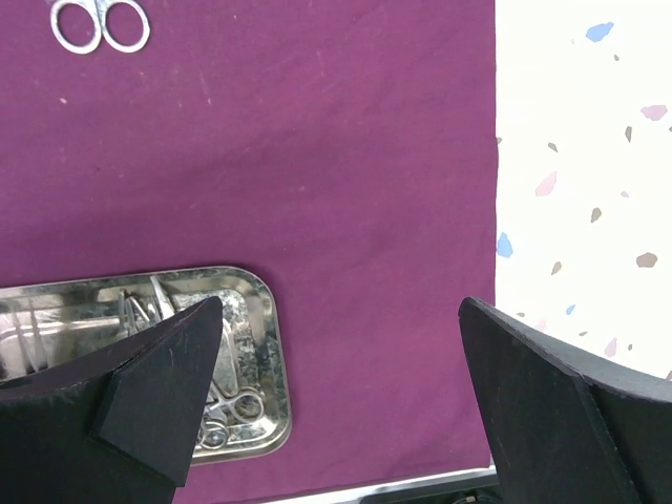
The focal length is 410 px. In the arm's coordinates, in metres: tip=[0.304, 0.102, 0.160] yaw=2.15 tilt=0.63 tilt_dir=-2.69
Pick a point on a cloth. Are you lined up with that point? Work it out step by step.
Cloth: pixel (305, 142)
Going straight down, the gripper lands at: (323, 231)
Error right in the picture ~ -0.012 m
Error up in the picture ~ 0.060 m
Picture right, in the arm's axes = (cos(yaw), sin(yaw)) = (cos(2.15), sin(2.15)) = (-0.547, 0.837)
Picture up, in the arm's axes = (-sin(yaw), cos(yaw)) = (-0.837, -0.547)
Move = error right * picture right + error up * picture up = -0.012 * (-0.547, 0.837) + 0.060 * (-0.837, -0.547) = (-0.044, -0.043) m
Goal = tip + move = (0.304, 0.102) + (-0.044, -0.043) = (0.260, 0.059) m
Distance to move = sqrt((-0.044)**2 + (-0.043)**2) = 0.062 m
Lined up (within 0.02 m)? 0.062 >= 0.02, so no
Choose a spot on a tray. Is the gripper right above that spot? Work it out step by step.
Tray: pixel (76, 317)
Going straight down, the gripper lands at: (323, 231)
Error right in the picture ~ -0.176 m
Error up in the picture ~ -0.059 m
Picture right, in the arm's axes = (cos(yaw), sin(yaw)) = (cos(2.15), sin(2.15)) = (-0.547, 0.837)
Picture up, in the arm's axes = (-sin(yaw), cos(yaw)) = (-0.837, -0.547)
Move = error right * picture right + error up * picture up = -0.176 * (-0.547, 0.837) + (-0.059) * (-0.837, -0.547) = (0.146, -0.115) m
Goal = tip + move = (0.304, 0.102) + (0.146, -0.115) = (0.450, -0.013) m
Distance to move = sqrt(0.146**2 + (-0.115)**2) = 0.186 m
Lined up (within 0.02 m)? 0.186 >= 0.02, so no
